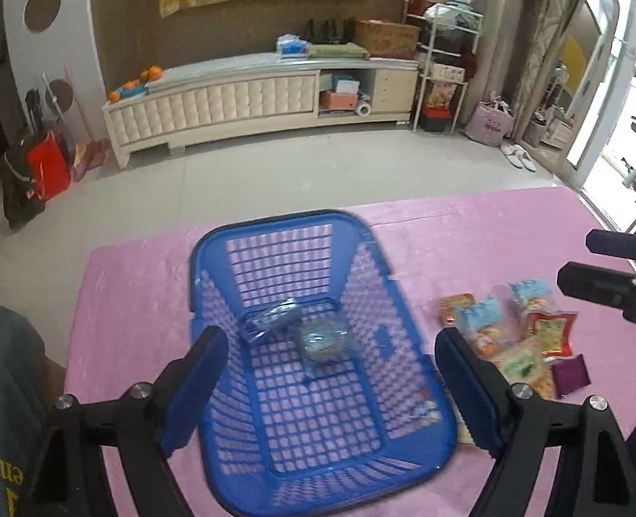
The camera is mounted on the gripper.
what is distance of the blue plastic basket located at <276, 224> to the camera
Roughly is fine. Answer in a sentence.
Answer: From where the picture was taken, the blue plastic basket located at <276, 224> is about 29 centimetres away.
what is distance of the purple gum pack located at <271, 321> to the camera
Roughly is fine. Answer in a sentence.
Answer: From where the picture was taken, the purple gum pack located at <271, 321> is about 34 centimetres away.
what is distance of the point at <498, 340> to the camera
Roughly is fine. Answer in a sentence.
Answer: From where the picture was taken, the point at <498, 340> is about 30 centimetres away.
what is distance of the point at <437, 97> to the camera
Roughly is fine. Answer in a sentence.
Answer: From where the picture was taken, the point at <437, 97> is about 147 centimetres away.
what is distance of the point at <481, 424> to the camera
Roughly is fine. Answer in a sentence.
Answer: From where the picture was taken, the point at <481, 424> is about 6 centimetres away.
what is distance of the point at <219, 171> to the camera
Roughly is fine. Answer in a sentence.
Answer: From where the picture was taken, the point at <219, 171> is about 128 centimetres away.
